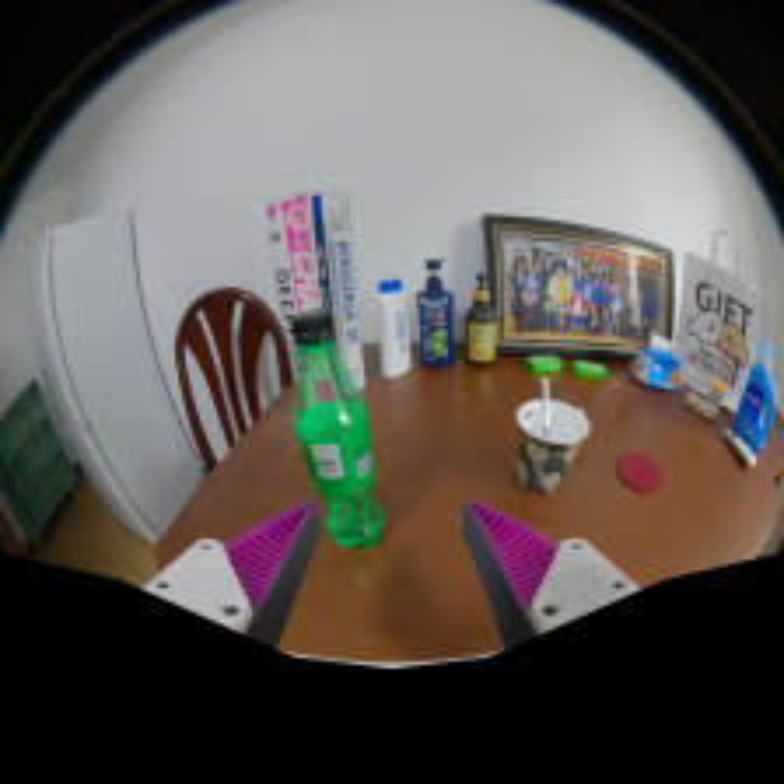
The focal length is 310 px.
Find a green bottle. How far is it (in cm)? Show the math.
Location: (330, 414)
Edges: (300, 436), (365, 425)
Apparent size = √((365 - 300)² + (436 - 425)²) = 66 px
True size ≈ 5.2 cm
Depth = focal length · true size / apparent size = 310 · 5.2 / 66 = 24.4 cm
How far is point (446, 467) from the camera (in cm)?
41.4
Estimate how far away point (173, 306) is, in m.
0.903
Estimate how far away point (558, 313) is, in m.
0.676
